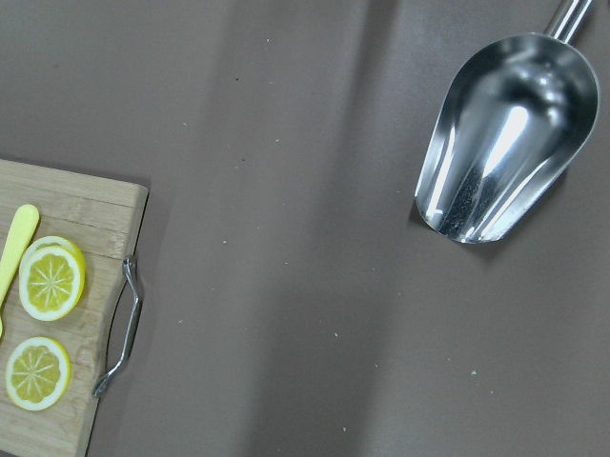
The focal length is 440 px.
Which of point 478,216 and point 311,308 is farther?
point 311,308

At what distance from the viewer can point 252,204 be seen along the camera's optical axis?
0.369 m

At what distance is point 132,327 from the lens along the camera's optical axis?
0.367m

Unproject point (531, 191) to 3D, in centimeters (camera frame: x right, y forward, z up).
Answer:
(15.5, 30.4, 2.4)

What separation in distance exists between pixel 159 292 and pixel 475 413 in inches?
10.41

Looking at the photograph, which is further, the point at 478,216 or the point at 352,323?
the point at 352,323

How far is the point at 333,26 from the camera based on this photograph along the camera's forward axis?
0.377 metres

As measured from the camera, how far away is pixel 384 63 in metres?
0.364

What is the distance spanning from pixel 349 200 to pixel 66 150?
26.8cm

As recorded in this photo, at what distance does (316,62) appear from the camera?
1.232 ft

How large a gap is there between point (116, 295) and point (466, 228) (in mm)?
287

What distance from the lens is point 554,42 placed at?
0.295 m

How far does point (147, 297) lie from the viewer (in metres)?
0.375

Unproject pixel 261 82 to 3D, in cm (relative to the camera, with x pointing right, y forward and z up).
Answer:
(-3.9, 38.2, 12.6)

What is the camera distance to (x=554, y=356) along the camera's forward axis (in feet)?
1.026

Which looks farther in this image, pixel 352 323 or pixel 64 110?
pixel 64 110

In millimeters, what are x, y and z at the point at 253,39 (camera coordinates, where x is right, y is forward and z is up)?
(-47, 389, 166)

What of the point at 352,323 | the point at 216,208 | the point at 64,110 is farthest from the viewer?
the point at 64,110

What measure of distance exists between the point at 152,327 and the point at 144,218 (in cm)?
9.4

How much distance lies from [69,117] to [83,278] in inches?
6.35

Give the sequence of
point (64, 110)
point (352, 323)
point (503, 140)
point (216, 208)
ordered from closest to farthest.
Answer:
point (503, 140), point (352, 323), point (216, 208), point (64, 110)

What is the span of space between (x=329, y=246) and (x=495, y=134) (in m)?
0.147

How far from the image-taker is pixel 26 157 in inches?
16.39
